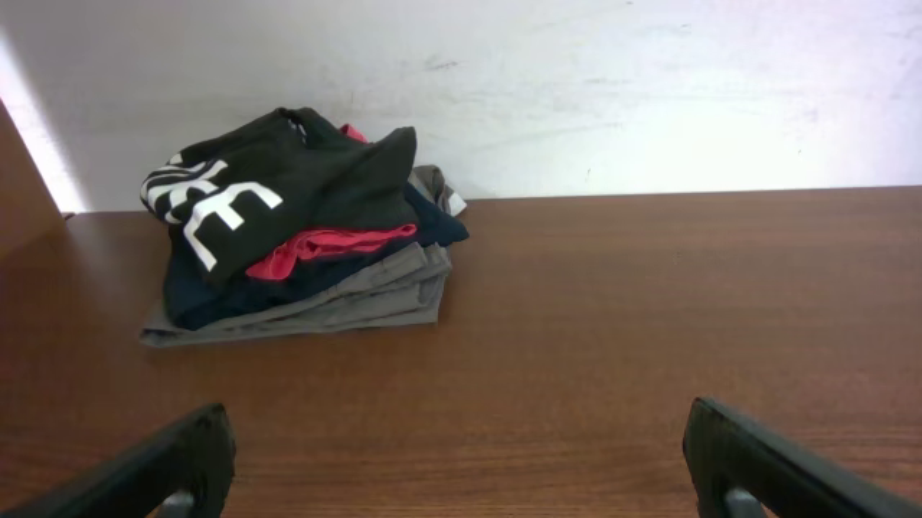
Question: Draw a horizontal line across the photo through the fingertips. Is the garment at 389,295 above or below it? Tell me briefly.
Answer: The garment at 389,295 appears above the fingertips in the photo.

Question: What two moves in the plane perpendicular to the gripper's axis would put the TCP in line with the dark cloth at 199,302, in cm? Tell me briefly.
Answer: Move 21.2 centimeters to the left and 12.3 centimeters down.

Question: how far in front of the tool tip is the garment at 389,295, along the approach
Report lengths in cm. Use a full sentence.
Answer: The gripper's remaining advance to be level with the garment at 389,295 is 27.6 centimeters.

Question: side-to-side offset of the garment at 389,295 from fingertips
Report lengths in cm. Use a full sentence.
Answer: The lateral move that lines the hand up with the garment at 389,295 is 6.3 centimeters to the left.

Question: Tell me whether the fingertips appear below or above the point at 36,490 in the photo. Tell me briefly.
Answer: In the photo, the fingertips are above the point at 36,490.

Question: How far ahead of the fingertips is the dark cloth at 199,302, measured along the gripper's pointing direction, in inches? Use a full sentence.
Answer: To be level with the dark cloth at 199,302, the gripper must still advance 9.8 inches.

